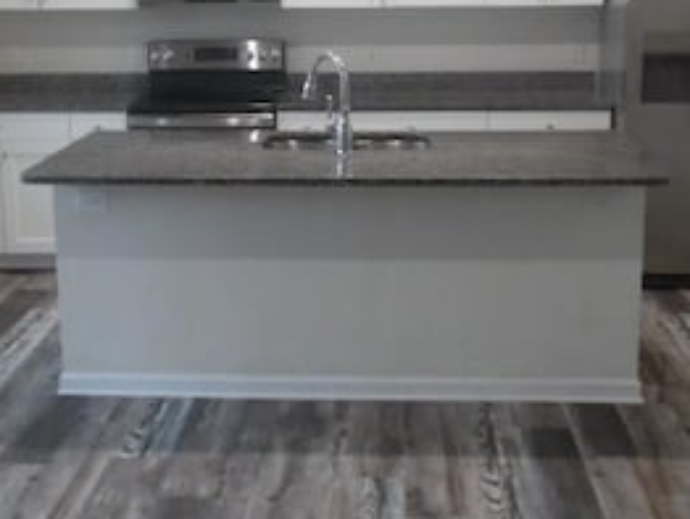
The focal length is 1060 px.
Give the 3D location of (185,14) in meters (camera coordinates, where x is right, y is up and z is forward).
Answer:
(-0.83, 1.28, 5.41)

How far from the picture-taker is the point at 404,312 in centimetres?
364

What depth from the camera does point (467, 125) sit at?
5017mm

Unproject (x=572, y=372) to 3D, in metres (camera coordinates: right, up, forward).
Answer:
(0.77, -0.38, 3.68)

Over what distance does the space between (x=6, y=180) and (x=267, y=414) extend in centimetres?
224

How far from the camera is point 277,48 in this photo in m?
5.34

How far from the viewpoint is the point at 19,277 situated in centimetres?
516

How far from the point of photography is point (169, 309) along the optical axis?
3666 millimetres

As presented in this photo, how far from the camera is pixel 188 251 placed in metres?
3.60

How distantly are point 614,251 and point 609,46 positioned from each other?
6.10 ft

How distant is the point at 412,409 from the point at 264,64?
7.65ft

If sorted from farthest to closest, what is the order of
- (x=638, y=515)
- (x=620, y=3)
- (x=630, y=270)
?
(x=620, y=3), (x=630, y=270), (x=638, y=515)

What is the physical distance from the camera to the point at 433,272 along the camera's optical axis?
3.60m

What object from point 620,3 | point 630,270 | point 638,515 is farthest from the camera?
point 620,3

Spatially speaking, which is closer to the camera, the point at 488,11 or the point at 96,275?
the point at 96,275

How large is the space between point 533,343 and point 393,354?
47 centimetres

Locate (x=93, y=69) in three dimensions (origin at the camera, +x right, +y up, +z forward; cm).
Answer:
(-134, 101, 550)

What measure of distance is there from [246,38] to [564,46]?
1653 millimetres

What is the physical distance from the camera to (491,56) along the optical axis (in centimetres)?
546

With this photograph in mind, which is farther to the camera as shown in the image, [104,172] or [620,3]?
[620,3]

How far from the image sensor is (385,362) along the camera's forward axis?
3687 mm

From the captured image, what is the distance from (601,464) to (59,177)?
6.15 ft
